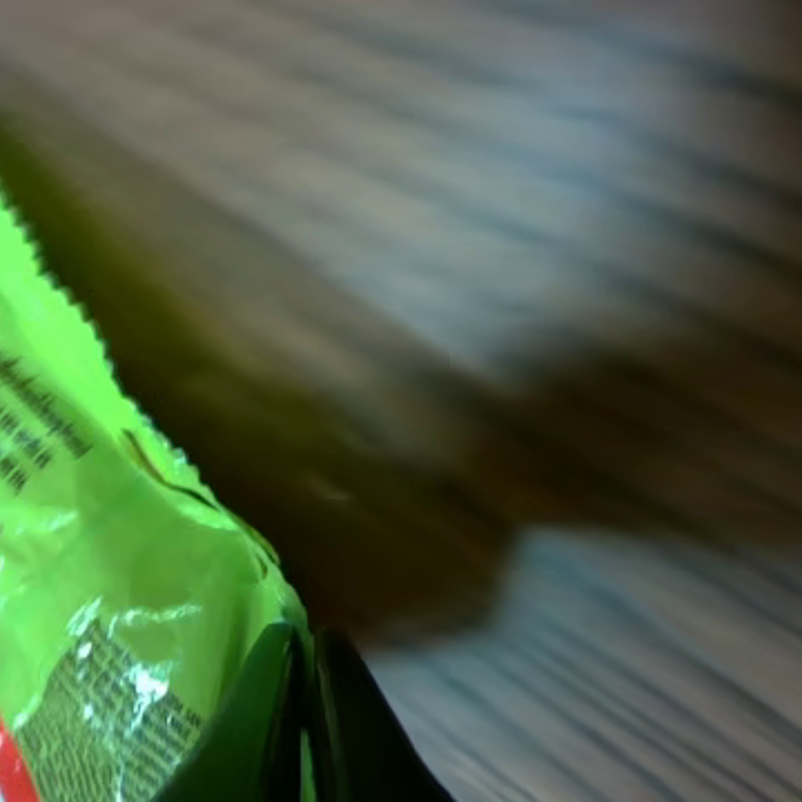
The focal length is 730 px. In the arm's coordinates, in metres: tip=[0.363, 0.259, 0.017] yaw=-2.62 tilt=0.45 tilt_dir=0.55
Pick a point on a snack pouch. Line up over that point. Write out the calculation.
Snack pouch: pixel (67, 593)
Going straight down, the gripper lands at: (368, 558)
Gap right in the picture: about -0.044 m
Gap up in the picture: about -0.006 m
Picture right, in the arm's axes = (cos(yaw), sin(yaw)) = (cos(-2.62), sin(-2.62)) = (-0.867, -0.498)
Picture up, in the arm's axes = (-sin(yaw), cos(yaw)) = (0.498, -0.867)
Move = gap right * picture right + gap up * picture up = -0.044 * (-0.867, -0.498) + (-0.006) * (0.498, -0.867) = (0.035, 0.027) m
Target = tip + move = (0.363, 0.259) + (0.035, 0.027) = (0.398, 0.286) m
Length of the move = sqrt(0.035^2 + 0.027^2) = 0.044 m
Lined up before moving (within 0.02 m)? 0.044 >= 0.02, so no
